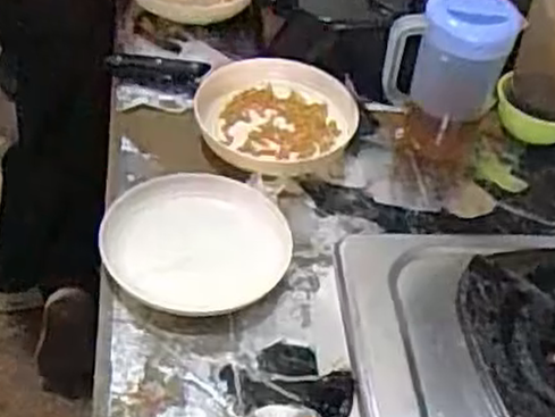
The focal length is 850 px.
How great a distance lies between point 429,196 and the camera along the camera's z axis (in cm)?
95.7

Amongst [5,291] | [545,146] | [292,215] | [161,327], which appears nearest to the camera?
[161,327]

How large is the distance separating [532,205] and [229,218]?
37.4 centimetres

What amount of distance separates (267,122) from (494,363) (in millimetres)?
448

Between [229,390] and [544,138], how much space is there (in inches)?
20.38

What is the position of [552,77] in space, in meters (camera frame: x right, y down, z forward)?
(0.330, -0.157, 1.036)

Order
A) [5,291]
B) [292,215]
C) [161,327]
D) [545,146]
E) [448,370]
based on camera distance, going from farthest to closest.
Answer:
[5,291]
[545,146]
[292,215]
[161,327]
[448,370]

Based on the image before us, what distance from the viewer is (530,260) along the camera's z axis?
741 millimetres

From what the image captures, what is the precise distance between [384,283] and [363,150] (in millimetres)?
336

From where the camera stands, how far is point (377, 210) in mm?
947

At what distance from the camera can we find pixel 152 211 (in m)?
0.872

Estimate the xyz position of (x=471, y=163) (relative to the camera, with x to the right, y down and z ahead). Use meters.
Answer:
(0.231, -0.054, 1.024)

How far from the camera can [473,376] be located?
65.5cm

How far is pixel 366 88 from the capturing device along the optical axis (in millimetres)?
1024

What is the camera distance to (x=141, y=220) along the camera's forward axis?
859 mm

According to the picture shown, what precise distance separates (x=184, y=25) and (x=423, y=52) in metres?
0.345

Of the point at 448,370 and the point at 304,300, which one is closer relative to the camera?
the point at 448,370

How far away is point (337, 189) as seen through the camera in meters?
0.954

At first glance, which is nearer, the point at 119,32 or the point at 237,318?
the point at 237,318

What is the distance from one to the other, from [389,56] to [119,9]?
37.5 centimetres

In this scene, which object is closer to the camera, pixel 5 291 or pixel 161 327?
pixel 161 327

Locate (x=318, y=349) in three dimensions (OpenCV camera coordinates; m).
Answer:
(0.039, 0.134, 0.809)

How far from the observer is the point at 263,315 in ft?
2.712
